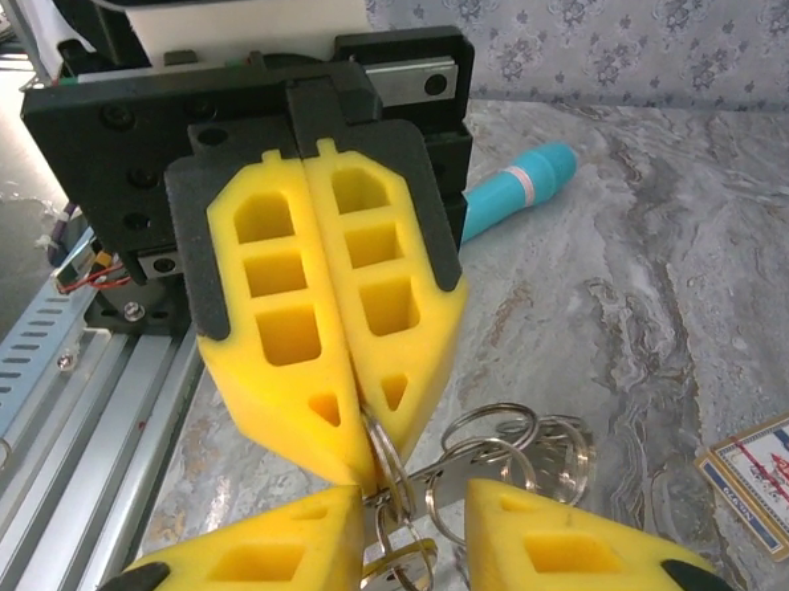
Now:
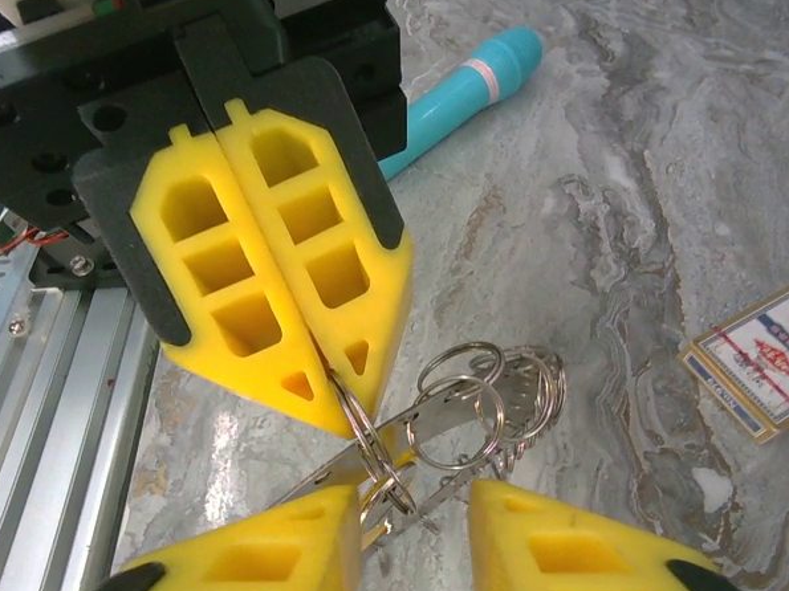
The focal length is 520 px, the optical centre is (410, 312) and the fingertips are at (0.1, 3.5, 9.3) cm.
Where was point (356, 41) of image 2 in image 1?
[432, 141]
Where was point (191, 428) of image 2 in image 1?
[213, 478]
